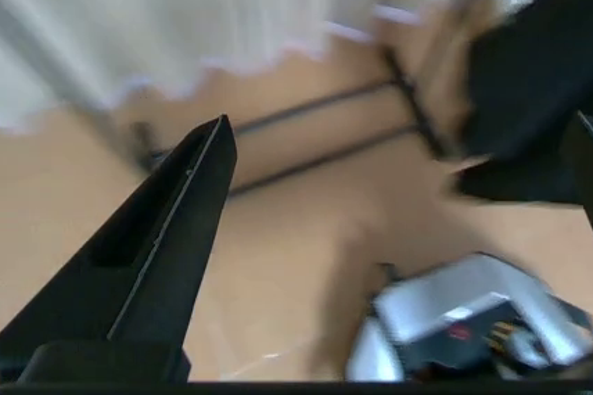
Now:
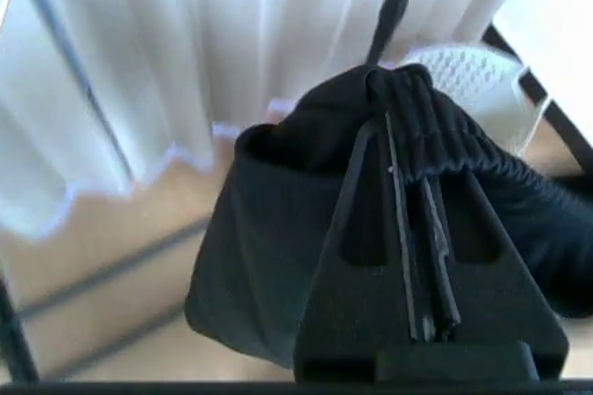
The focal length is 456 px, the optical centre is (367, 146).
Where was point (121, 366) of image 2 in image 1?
[238, 209]
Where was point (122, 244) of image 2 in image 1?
[243, 111]
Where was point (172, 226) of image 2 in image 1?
[286, 101]
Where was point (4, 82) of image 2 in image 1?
out of view
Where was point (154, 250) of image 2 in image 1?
[270, 119]
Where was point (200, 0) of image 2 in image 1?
out of view
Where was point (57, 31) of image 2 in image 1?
out of view
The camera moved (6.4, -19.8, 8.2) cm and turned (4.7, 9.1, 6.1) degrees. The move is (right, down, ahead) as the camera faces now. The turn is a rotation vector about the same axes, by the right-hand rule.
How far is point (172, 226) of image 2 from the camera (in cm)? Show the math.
In image 1: (286, 101)
Lens distortion: small
With the camera's turn undone = (286, 101) rotated by (-4.7, -9.1, -6.1) degrees = (206, 151)
Shift in y = 151 - 226 = -75 px
Pixels from centre = 151 - 146 = 5 px
Depth = (focal length × move down - pixels from centre × move ahead) / shift = (456 × (-19.8) - 5 × 8.2) / (-75) = (-9028.8 - 41) / (-75) = -9069.8 / (-75) = 120.9 cm
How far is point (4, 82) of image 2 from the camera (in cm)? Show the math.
In image 1: out of view, so can't triangulate
Estimated depth ≈ 76.2 cm
